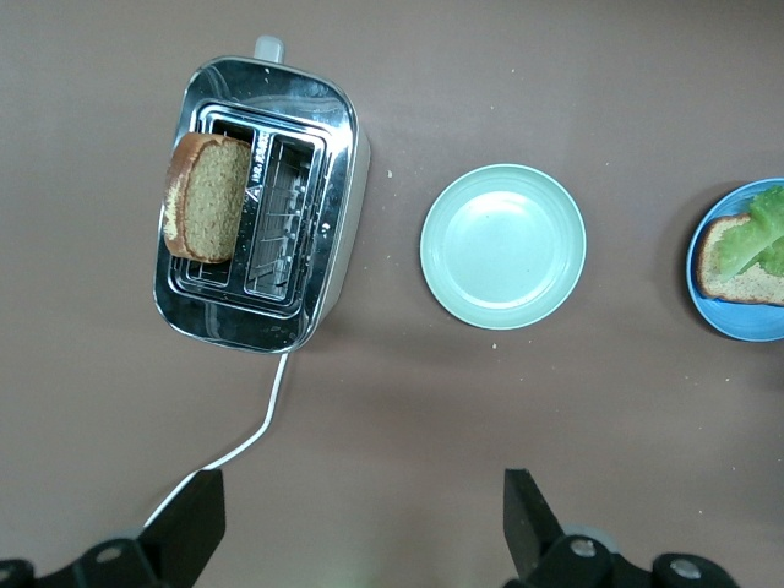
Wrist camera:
Taken left-right from the claw, the toaster located at (x=262, y=300) is located 11cm left.
The along-axis distance from the fingertips to the toaster located at (x=262, y=300) works out to 26cm.
In the wrist view, the vertical jog that puts the tool tip in line with the toaster located at (x=262, y=300) is 4cm up.
